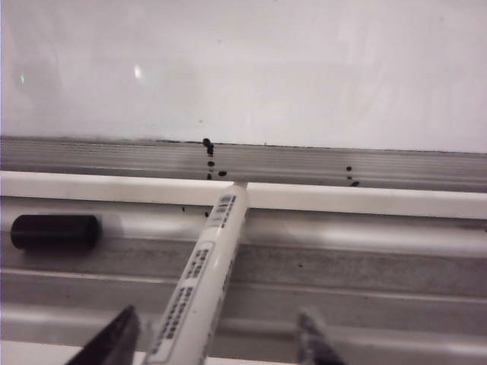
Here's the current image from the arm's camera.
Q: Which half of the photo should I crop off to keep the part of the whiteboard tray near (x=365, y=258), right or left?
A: Left.
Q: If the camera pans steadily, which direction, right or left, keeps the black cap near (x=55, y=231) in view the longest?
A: Left.
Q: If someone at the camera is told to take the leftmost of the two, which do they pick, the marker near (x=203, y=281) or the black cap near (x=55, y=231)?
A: The black cap.
